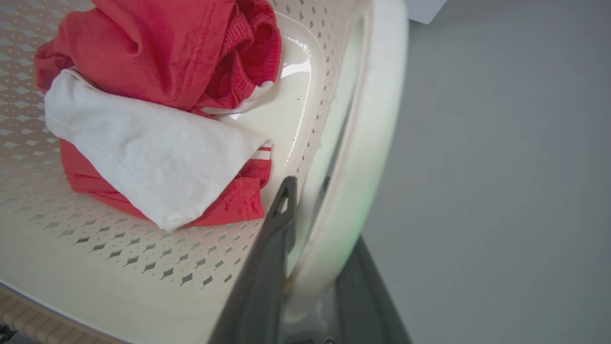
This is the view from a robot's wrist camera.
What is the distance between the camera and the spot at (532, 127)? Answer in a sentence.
The camera is separated from the spot at (532, 127) by 42.3 centimeters.
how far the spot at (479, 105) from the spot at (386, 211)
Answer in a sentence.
Taking depth into account, the spot at (479, 105) and the spot at (386, 211) are 26.3 centimeters apart.
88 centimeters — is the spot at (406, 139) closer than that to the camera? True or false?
true
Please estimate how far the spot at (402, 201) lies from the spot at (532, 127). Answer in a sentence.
The 3D distance between the spot at (402, 201) and the spot at (532, 127) comes to 28.8 centimeters.
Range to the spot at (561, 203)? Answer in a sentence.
Relative to the camera, the spot at (561, 203) sits at a depth of 41.2 centimeters.
